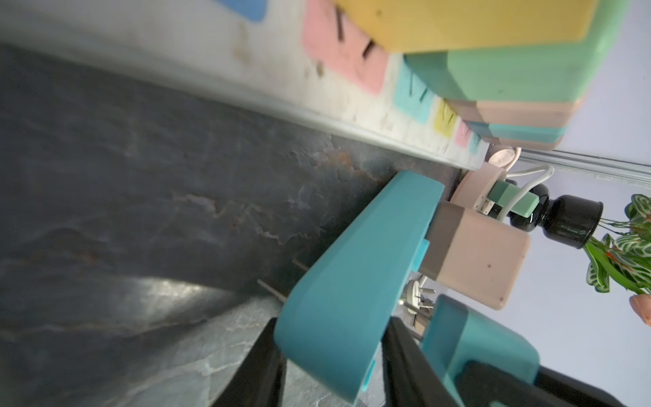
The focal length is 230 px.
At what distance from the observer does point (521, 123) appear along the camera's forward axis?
0.358 feet

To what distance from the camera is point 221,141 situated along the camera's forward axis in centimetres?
7.0

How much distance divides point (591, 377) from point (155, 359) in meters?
0.85

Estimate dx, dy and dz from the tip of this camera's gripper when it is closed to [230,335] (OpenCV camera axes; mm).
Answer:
(-42, 3, 2)

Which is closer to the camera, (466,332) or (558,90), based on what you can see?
(558,90)

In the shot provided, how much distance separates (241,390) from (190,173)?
5.9 centimetres

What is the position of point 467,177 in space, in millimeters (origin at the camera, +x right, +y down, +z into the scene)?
(175, -28, 288)

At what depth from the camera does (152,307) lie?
71 mm

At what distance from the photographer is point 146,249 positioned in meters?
0.06

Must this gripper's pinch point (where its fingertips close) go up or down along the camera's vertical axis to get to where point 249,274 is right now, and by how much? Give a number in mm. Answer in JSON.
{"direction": "up", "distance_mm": 22}

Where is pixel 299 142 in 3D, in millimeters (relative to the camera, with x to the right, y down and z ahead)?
(-11, -22, 92)

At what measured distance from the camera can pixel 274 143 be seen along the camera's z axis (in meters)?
0.08

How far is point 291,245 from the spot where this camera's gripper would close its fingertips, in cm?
3.7

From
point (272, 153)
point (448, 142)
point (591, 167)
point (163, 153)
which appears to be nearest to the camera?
point (163, 153)

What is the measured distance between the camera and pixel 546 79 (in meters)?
0.06

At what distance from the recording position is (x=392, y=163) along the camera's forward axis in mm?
155

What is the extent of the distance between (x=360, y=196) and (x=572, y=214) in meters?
0.52

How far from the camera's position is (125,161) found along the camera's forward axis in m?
0.06

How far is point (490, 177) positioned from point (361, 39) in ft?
0.96

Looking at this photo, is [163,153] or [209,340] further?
[209,340]

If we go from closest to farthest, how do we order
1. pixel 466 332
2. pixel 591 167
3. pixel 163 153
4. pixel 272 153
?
pixel 163 153 < pixel 272 153 < pixel 466 332 < pixel 591 167

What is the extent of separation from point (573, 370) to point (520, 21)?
0.83m

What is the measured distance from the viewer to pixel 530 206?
0.863ft

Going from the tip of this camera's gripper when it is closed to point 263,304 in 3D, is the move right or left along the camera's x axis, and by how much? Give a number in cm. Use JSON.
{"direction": "left", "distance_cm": 3.0}

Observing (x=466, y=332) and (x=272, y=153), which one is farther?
(x=466, y=332)

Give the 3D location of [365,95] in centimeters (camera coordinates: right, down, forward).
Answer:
(1.1, -2.8, 6.6)

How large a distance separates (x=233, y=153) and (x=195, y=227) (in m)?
0.03
